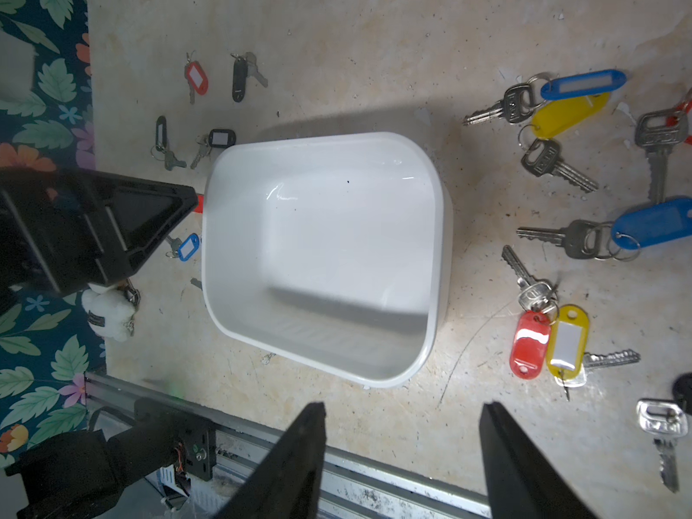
[request] I want to know the distance between the gripper fingertips and the red-tagged key at [527, 361].
[reply] 15.7 cm
[request] is the plastic tag at [671, 220] more right than the gripper fingers
True or false?
[reply] true
[request] I need the approach-axis distance from the fingertips to the plastic tag at [671, 220].
[reply] 10.5 cm
[request] How far up or down in the gripper frame must the TCP shift to be aligned with the plastic tag at [671, 220]?
[reply] up 2.7 cm
